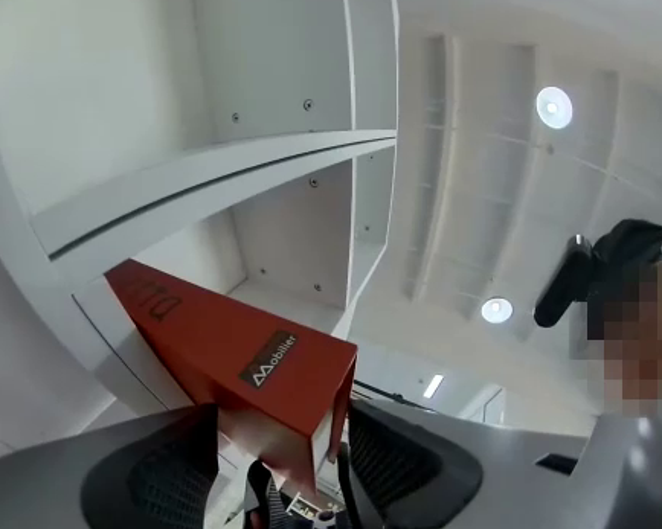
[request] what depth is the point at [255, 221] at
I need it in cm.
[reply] around 39.5 cm
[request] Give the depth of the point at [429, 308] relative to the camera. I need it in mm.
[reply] around 4349 mm
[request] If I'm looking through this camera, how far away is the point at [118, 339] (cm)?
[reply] around 7.1 cm
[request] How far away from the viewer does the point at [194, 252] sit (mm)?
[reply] around 350 mm
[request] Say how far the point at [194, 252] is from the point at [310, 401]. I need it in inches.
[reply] around 14.5 in
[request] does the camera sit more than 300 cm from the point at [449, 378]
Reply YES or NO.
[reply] YES
